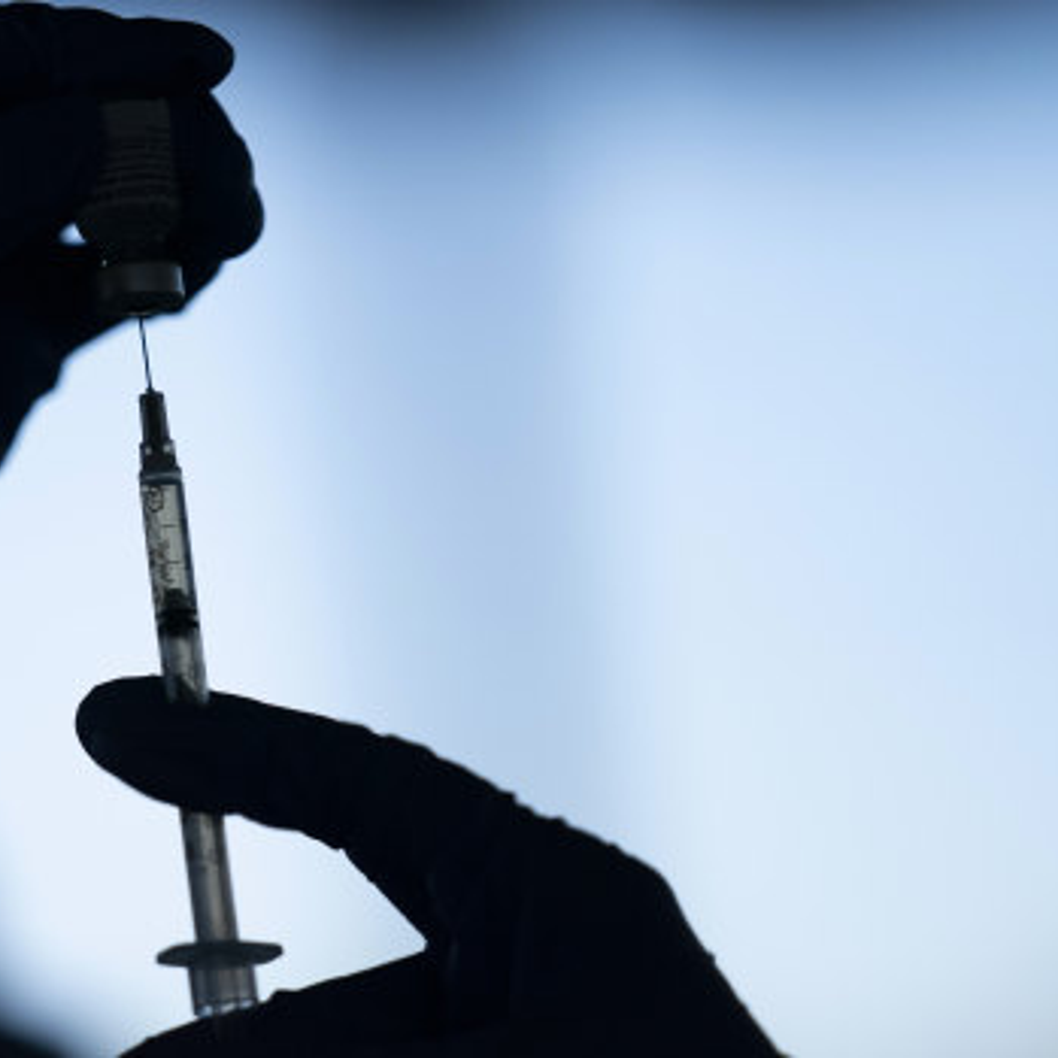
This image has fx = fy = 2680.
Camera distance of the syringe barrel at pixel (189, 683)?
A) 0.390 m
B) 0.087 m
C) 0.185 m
A) 0.390 m
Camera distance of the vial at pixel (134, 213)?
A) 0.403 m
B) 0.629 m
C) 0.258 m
A) 0.403 m
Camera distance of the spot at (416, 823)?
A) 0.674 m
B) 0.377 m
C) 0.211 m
B) 0.377 m
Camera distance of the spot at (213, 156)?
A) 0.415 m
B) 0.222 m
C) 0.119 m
A) 0.415 m
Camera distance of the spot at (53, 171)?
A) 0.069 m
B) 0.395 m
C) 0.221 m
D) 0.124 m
B) 0.395 m
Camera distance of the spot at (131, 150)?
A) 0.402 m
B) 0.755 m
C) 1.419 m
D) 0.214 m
A) 0.402 m
